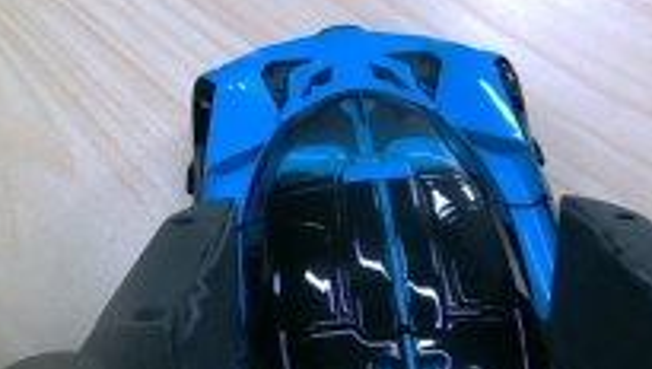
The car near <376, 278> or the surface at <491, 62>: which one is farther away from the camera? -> the surface at <491, 62>
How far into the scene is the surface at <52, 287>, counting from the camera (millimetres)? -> about 142 millimetres
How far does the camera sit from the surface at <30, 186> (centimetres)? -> about 16.0 centimetres
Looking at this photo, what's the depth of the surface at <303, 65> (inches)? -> about 5.6 inches
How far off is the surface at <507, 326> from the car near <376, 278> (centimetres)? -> about 1.7 centimetres
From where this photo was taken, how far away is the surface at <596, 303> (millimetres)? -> about 79 millimetres
